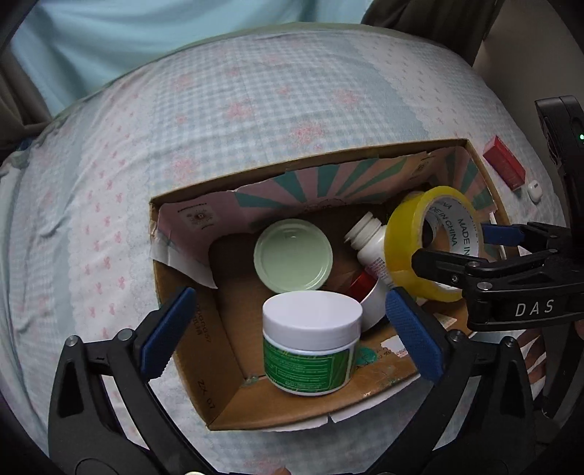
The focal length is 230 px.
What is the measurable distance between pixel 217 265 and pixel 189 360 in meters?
0.11

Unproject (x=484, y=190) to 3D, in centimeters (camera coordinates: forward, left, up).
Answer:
(17.4, -20.5, 3.5)

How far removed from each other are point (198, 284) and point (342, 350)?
12.8 cm

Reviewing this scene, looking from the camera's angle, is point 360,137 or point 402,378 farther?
point 360,137

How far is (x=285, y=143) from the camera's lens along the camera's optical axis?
278 mm

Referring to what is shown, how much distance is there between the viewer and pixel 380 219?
24.5cm

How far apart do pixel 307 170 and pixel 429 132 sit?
27.7cm

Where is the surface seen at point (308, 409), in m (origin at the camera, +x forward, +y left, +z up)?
(0.107, -0.010, -0.119)

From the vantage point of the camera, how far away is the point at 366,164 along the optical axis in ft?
0.58

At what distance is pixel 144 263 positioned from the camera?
0.728 feet

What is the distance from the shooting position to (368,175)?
191mm

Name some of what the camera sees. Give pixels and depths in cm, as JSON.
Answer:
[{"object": "cardboard box", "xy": [218, 365], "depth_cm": 15.1}, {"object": "white-lidded jar", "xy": [310, 346], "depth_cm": 12.0}]

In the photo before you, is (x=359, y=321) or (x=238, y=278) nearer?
(x=359, y=321)

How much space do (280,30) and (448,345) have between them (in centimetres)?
60.7

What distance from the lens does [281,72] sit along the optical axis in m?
0.33

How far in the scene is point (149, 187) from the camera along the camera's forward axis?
9.98 inches

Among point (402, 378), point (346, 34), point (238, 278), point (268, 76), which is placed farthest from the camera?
point (346, 34)

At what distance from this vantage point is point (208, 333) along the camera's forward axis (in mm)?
161
